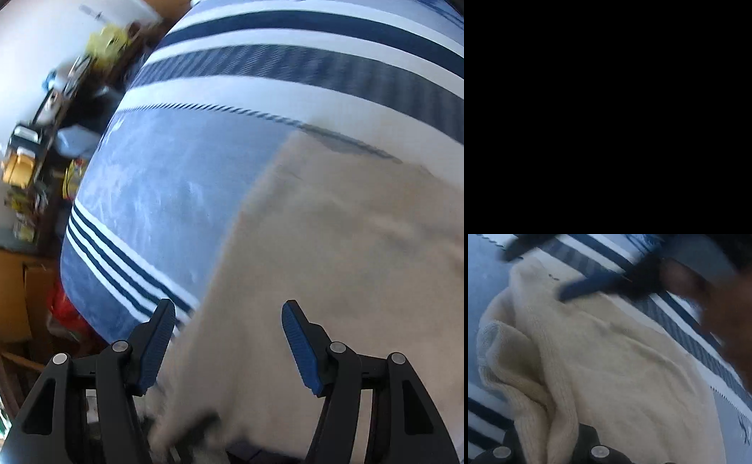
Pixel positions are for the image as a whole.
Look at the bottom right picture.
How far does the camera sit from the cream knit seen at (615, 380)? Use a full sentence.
Judging by eye, the cream knit seen at (615, 380) is 25.1 cm from the camera.
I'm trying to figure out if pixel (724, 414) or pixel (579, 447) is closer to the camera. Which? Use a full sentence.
Of the two, pixel (724, 414) and pixel (579, 447), the one nearest the camera is pixel (579, 447).
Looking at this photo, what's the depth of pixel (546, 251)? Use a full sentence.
In this image, the depth of pixel (546, 251) is roughly 40.0 cm.
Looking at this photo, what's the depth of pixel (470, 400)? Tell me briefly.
The scene depth at pixel (470, 400) is 16.6 cm.
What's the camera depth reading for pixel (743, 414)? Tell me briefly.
The depth of pixel (743, 414) is 68.9 cm.
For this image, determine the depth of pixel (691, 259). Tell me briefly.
The depth of pixel (691, 259) is 11.8 cm.
